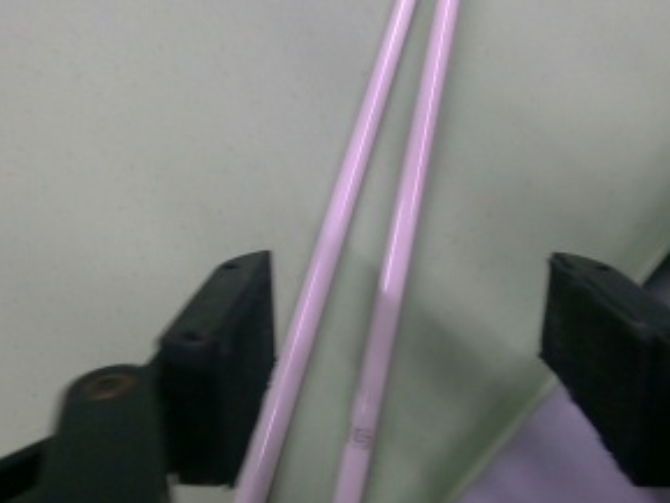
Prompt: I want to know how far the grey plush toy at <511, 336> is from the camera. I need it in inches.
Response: The camera can't see the grey plush toy from here.

Prompt: What distance separates point <420, 478> from the camera? I need it in inches.
Response: Approximately 4.9 in.

Prompt: Is point <601, 175> in excess of 10 in from the lens?
Response: No.

Prompt: Locate any chopsticks and estimate the distance from the camera (inches).
Response: <411, 177>, 5.1 in

